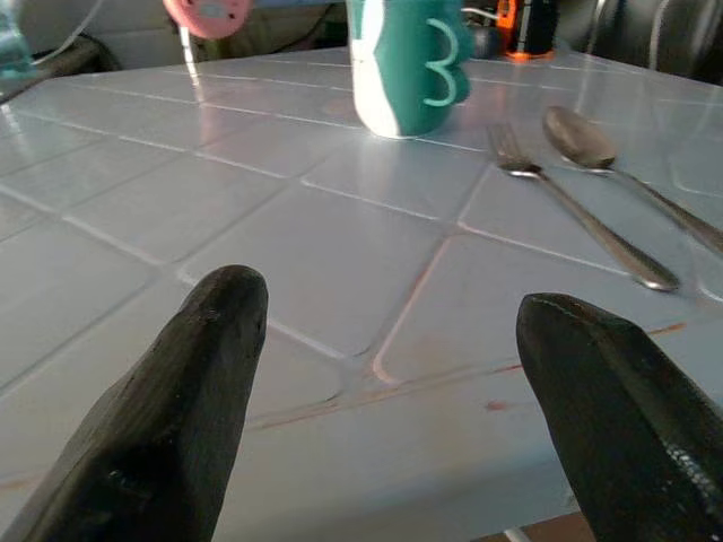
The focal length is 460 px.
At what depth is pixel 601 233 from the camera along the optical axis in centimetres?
22.4

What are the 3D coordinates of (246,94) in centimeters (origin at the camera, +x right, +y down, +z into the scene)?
(-13.1, -19.0, 50.1)

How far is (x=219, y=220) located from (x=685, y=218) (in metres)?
0.24

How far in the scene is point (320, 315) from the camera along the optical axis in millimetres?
179

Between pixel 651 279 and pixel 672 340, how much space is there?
1.47 inches

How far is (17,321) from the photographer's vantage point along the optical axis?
18.0 centimetres

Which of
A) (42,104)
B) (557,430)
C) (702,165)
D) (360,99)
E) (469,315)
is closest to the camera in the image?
(557,430)

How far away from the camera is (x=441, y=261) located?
0.21 meters

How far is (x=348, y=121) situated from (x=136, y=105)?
252 mm

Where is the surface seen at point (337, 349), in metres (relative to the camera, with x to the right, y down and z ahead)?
(-0.010, 0.030, 0.163)

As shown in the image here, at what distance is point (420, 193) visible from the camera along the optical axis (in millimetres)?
269

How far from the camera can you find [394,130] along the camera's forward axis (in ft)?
1.12

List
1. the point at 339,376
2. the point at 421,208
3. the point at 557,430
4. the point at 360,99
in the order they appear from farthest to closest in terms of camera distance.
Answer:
the point at 360,99, the point at 421,208, the point at 339,376, the point at 557,430

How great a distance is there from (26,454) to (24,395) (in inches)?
1.04

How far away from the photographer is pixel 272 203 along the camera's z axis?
10.38 inches

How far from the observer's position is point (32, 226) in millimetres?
252

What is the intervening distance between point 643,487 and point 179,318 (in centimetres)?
7.5

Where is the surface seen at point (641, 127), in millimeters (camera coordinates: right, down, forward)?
(220, -112, 362)

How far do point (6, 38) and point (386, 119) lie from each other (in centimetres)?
64.4

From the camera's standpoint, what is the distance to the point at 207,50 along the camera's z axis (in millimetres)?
717

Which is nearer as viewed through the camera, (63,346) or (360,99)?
(63,346)

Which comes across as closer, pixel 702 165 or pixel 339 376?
pixel 339 376
